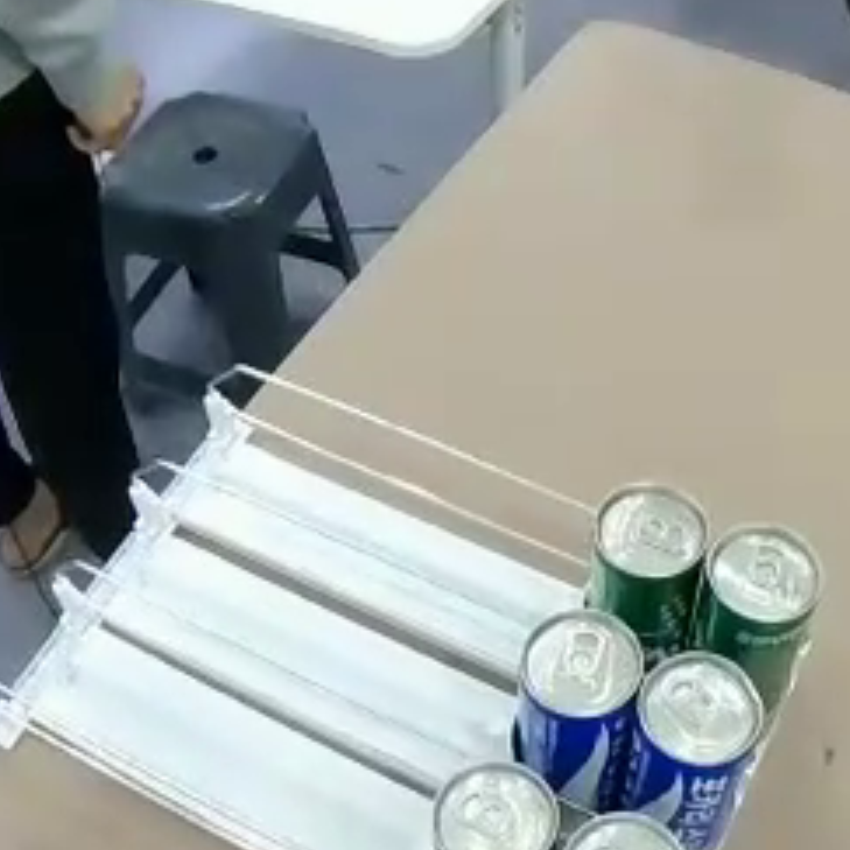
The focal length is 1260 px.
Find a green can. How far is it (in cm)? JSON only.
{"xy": [652, 533], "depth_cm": 55.6}
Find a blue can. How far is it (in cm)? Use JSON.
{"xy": [582, 655], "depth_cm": 52.4}
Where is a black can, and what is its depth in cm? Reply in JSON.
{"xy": [498, 820], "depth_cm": 50.3}
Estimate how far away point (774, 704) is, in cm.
62.5
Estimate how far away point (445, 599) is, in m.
0.693
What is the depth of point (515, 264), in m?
0.836
